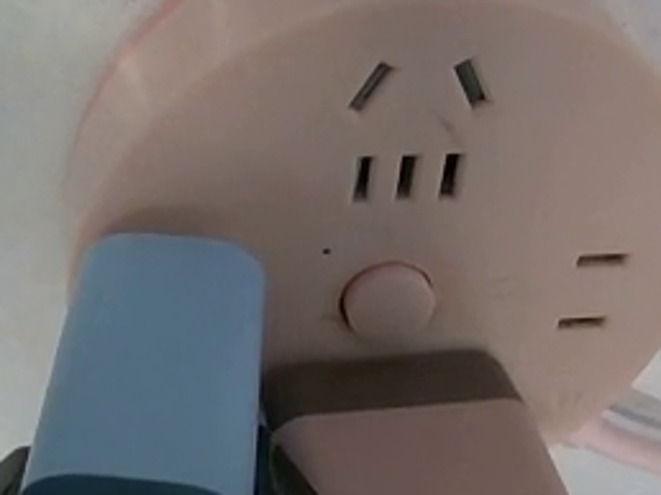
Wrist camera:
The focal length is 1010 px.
For this image, determine the depth of the pink socket at (x=416, y=116). (in inches) Just the number.
5.4

Say the depth of the spot at (x=44, y=350). (in inches) Just the number.
7.2

Let me know the depth of the blue plug at (x=142, y=437). (in inches) Just the number.
4.5

nearer the camera? the spot at (x=480, y=52) or the spot at (x=593, y=255)
spot at (x=480, y=52)

Distance between the spot at (x=265, y=178) and the spot at (x=480, y=52) please
(in inches) Just the number.
1.2

